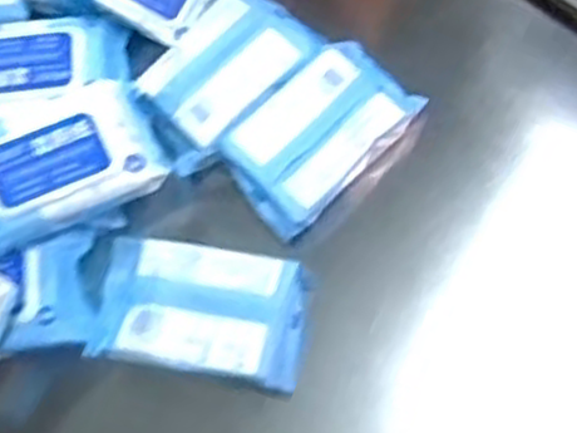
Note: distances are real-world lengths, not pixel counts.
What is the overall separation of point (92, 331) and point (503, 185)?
1.253ft

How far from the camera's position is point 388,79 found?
818 mm

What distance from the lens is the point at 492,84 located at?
835mm

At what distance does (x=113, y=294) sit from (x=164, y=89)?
187 mm

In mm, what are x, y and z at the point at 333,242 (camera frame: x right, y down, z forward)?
(41, 24, 818)

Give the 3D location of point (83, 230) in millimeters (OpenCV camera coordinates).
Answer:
(-175, 12, 807)

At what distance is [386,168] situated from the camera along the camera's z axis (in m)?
0.834

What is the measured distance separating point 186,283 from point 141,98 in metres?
0.178

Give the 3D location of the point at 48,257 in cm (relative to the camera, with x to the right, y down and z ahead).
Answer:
(-20.2, 3.5, 79.7)

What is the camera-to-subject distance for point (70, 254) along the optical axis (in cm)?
80.3

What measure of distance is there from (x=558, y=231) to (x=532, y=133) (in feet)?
0.309

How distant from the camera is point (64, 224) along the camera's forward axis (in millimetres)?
782

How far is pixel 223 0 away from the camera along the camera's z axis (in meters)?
0.853

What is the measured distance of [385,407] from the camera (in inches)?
30.77

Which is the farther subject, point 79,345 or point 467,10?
point 467,10

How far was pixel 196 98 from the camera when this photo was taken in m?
0.811

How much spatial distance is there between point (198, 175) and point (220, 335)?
16.8 cm

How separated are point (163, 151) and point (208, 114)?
0.168ft

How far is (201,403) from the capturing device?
2.588 ft

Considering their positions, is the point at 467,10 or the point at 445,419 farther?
the point at 467,10
